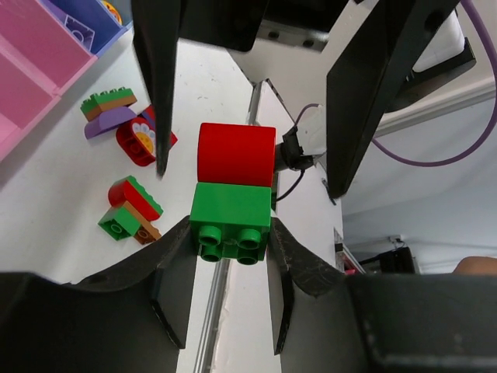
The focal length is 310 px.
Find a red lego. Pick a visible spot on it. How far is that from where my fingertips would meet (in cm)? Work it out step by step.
Where the fingertips would meet: at (231, 223), depth ≈ 14.9 cm
Red lego: at (235, 153), depth ≈ 12.5 cm
Forward = object depth - fingertip depth = 12.5 - 14.9 = -2.4 cm
Right of the fingertips ≈ 0.2 cm
Down from the fingertips ≈ -3.1 cm
Total distance = sqrt(forward^2 + right^2 + down^2) = sqrt((-2.4)^2 + 0.2^2 + (-3.1)^2) = 3.9 cm
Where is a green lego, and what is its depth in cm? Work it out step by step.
Position in the image: (230, 217)
Opposite edges: (190, 220), (269, 227)
Span in the image = sqrt((269 - 190)^2 + (227 - 220)^2) = 79 px
True span ≈ 3.1 cm
Depth = focal length * true span / span in the image = 310 * 3.1 / 79 = 12.2 cm
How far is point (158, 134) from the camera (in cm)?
11.8
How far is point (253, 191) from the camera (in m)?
0.127
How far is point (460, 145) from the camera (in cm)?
103.9
